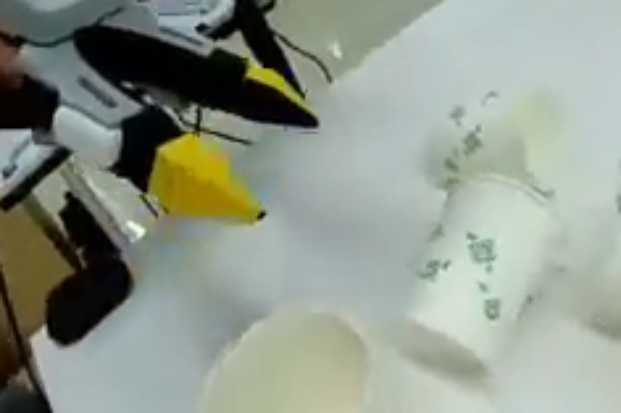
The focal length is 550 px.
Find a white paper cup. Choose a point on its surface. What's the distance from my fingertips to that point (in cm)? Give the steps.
Where the fingertips would meet: pixel (418, 399), depth: about 12.8 cm
White paper cup: pixel (482, 264), depth: about 25.1 cm
Forward = object depth - fingertip depth = 25.1 - 12.8 = 12.3 cm
Right of the fingertips: about 4.0 cm
Down from the fingertips: about -1.3 cm
Total distance = sqrt(forward^2 + right^2 + down^2) = sqrt(12.3^2 + 4.0^2 + (-1.3)^2) = 13.0 cm
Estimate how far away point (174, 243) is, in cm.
48.3
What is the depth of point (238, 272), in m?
0.410
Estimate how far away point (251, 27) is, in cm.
61.4
